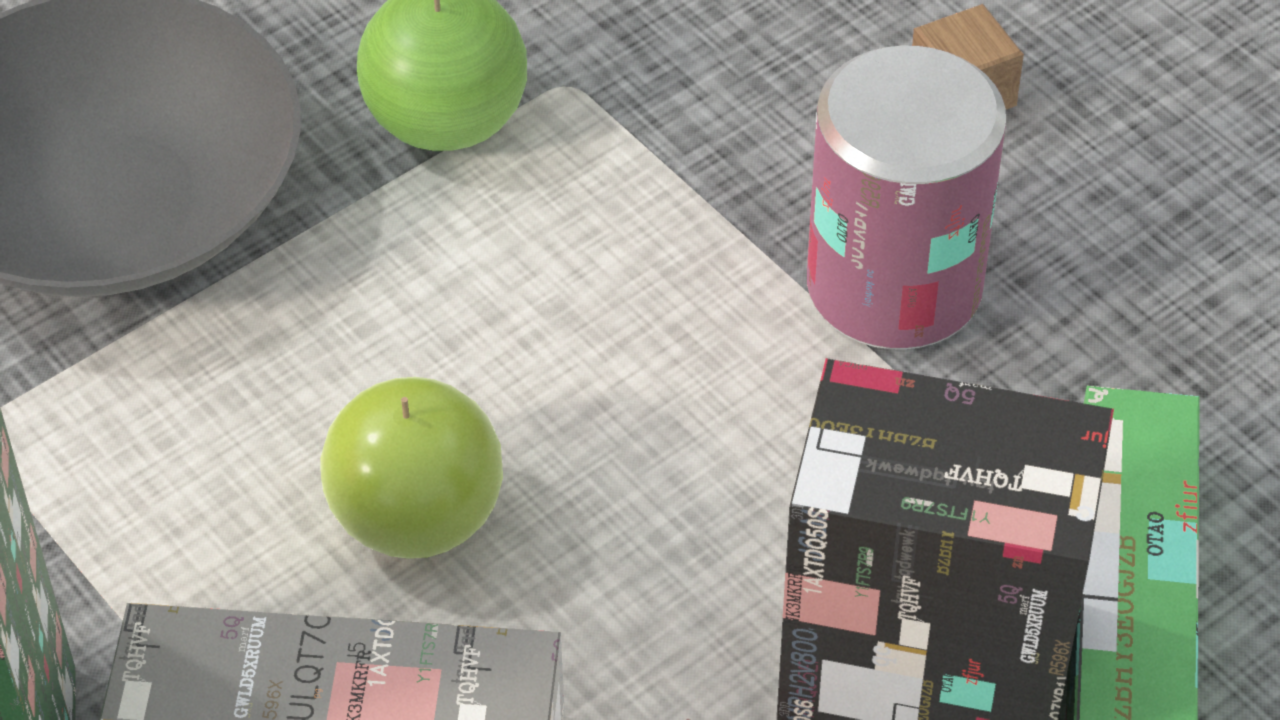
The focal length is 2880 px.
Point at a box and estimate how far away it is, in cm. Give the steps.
Position in the image: (936, 549)
Opposite edges: (787, 536), (1083, 588)
Apparent span = √((1083 - 787)² + (588 - 536)²) = 301 px
True span ≈ 10.0 cm
Depth = focal length · true span / apparent span = 2880 · 10.0 / 301 = 95.7 cm
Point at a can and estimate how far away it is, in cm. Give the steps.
Position in the image: (903, 195)
Opposite edges: (896, 348), (915, 46)
Apparent span = √((915 - 896)² + (348 - 46)²) = 303 px
True span ≈ 12.5 cm
Depth = focal length · true span / apparent span = 2880 · 12.5 / 303 = 118.8 cm
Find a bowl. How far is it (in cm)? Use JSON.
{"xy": [133, 140], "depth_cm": 126.4}
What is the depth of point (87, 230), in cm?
123.1
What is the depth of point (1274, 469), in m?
1.155
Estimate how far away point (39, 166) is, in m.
1.254
